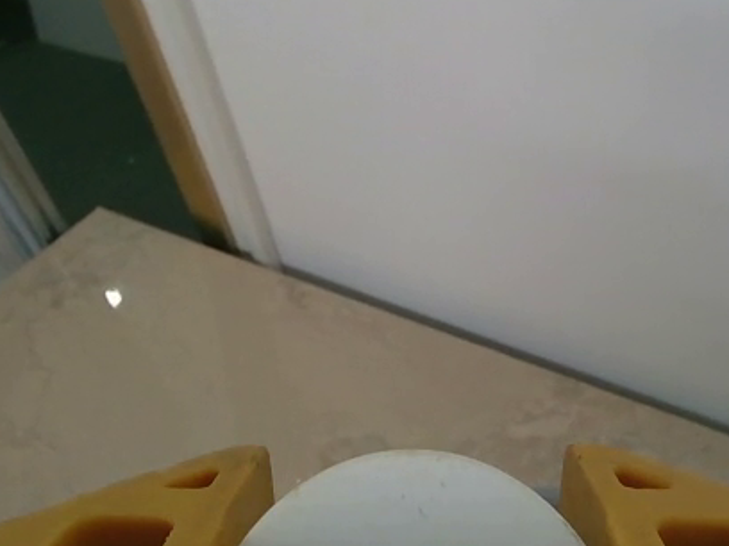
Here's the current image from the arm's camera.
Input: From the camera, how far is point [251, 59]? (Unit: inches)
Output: 22.8 inches
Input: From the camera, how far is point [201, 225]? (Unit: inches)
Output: 31.9 inches
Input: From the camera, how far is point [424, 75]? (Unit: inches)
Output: 18.9 inches
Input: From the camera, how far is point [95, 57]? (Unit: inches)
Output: 124.9 inches
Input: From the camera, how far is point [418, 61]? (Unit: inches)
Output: 18.6 inches
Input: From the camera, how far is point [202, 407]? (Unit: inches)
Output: 24.5 inches
